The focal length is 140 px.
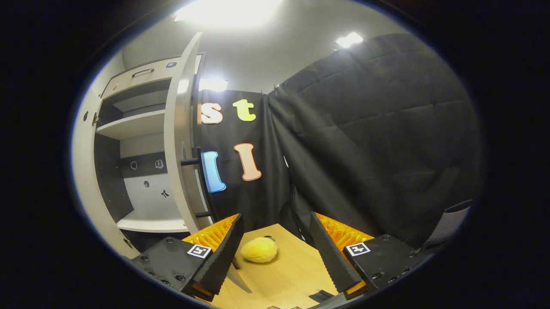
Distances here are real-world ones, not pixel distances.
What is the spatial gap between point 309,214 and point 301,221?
114 millimetres

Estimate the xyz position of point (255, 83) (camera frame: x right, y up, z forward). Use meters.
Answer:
(-0.254, 1.085, 1.502)

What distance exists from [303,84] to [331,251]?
108.8cm

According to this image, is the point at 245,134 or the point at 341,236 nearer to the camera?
the point at 341,236

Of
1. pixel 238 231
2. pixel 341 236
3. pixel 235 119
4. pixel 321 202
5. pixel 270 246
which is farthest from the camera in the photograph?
pixel 235 119

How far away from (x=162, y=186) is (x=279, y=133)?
1009mm

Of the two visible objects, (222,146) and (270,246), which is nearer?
(270,246)

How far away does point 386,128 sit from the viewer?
18.22 inches

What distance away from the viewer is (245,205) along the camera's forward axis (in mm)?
928

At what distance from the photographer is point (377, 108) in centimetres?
48.0

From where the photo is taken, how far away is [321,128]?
2.635 ft

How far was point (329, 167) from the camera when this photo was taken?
79.8 cm

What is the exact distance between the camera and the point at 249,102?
3.984ft

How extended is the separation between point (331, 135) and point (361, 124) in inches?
7.96

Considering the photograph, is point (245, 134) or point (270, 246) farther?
point (245, 134)

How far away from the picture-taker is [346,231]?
89mm

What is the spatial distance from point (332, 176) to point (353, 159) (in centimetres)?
19.3

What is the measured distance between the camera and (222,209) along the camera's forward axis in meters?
0.824

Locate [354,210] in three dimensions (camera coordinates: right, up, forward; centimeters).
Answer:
(47.3, -36.2, 65.9)

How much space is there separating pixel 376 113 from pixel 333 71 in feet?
1.344

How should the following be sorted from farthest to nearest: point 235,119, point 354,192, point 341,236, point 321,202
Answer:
point 235,119, point 321,202, point 354,192, point 341,236

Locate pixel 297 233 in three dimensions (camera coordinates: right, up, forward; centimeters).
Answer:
(20.9, -80.2, 107.2)

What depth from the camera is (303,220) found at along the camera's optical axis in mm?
1009
